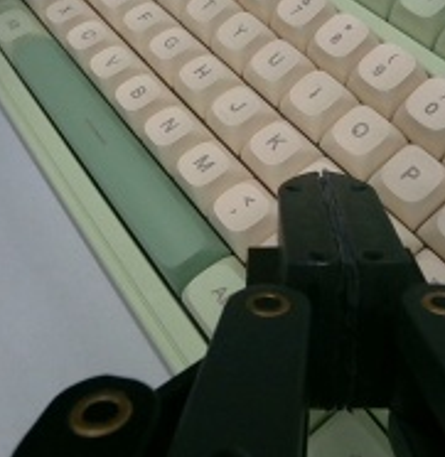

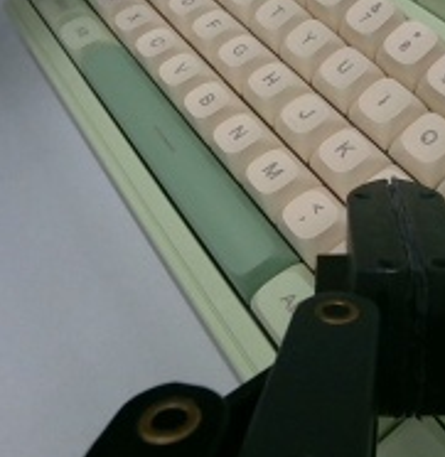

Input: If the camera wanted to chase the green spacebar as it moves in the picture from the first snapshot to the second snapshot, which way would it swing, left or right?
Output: right
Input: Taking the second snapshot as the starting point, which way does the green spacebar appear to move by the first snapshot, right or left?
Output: left
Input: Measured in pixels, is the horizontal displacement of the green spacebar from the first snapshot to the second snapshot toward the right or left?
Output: right
